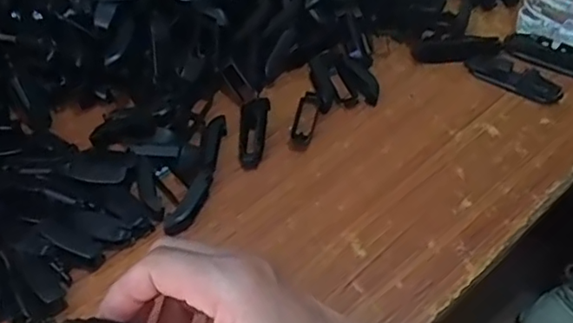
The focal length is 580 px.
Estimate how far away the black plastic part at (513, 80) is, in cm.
49.2
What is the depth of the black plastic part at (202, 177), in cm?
43.7
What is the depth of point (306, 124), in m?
0.469
